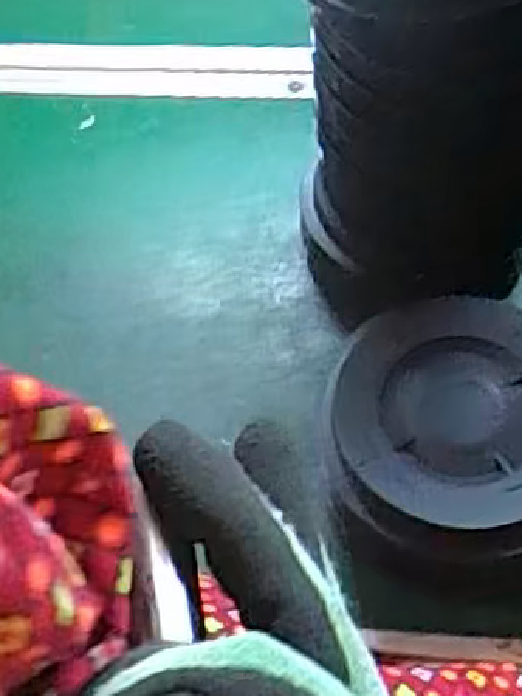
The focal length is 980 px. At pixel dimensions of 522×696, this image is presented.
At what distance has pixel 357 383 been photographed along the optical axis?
42.7 cm

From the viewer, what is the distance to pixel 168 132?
60.1 cm

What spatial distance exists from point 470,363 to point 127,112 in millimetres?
298

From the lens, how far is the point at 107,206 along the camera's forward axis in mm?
577

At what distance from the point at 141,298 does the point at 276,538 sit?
32.5 cm

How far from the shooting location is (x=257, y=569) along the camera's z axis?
224 mm

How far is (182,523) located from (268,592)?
2.6cm

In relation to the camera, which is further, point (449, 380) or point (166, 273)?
point (166, 273)

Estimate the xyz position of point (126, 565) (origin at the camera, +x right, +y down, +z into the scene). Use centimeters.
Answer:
(-2.8, 4.5, 21.1)

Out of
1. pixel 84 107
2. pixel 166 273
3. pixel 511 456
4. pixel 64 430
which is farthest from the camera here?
pixel 84 107

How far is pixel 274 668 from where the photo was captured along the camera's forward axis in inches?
7.72

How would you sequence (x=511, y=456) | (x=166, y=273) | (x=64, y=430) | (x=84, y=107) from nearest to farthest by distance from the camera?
(x=64, y=430) < (x=511, y=456) < (x=166, y=273) < (x=84, y=107)

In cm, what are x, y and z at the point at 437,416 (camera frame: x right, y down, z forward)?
(7.5, 2.9, 41.6)

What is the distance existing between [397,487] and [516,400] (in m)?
0.065

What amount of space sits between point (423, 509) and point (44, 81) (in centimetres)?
40.4

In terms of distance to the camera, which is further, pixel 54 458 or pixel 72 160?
pixel 72 160

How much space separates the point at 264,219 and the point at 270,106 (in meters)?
0.089

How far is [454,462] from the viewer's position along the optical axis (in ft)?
1.327

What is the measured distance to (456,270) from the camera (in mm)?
498

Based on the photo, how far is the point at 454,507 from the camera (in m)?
0.392

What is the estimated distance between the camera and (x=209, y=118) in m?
0.603

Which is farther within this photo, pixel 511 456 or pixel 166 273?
pixel 166 273

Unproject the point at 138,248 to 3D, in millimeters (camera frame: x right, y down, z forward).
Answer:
(-69, -57, 556)
